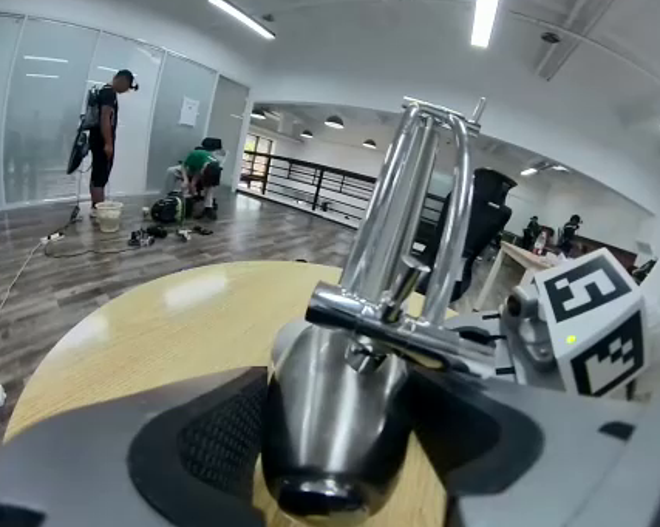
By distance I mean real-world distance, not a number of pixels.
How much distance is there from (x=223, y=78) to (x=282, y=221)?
3.10 m

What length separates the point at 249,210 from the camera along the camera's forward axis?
3.70m

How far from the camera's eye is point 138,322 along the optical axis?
0.22 metres

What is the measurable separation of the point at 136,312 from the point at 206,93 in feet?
15.81

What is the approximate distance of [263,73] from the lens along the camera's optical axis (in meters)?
3.93

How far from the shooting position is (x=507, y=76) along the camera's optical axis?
236.2 cm

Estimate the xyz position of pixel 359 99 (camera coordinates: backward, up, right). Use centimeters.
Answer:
(-340.4, 278.7, 48.3)

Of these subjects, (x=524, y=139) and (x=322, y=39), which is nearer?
(x=524, y=139)

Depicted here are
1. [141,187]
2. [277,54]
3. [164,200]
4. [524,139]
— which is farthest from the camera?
[277,54]

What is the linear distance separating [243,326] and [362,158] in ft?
17.42

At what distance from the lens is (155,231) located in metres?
1.95

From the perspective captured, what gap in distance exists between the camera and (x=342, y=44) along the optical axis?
316.6cm

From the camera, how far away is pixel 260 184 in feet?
16.91

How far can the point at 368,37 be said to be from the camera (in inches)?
116.81

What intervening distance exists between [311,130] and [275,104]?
3.994 feet

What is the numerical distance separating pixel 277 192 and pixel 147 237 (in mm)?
3620

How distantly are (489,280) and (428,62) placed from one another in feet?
11.37

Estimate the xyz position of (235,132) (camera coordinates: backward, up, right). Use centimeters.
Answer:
(-426.5, 272.5, -199.4)

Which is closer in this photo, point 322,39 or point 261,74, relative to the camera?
point 322,39

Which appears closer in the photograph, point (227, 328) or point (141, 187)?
point (227, 328)

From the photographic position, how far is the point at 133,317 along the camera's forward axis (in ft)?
0.73

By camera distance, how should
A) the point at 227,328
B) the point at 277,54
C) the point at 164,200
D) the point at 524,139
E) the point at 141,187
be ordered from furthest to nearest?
the point at 277,54 → the point at 141,187 → the point at 524,139 → the point at 164,200 → the point at 227,328

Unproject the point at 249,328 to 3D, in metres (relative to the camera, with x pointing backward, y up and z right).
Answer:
(-0.275, -0.080, -0.099)
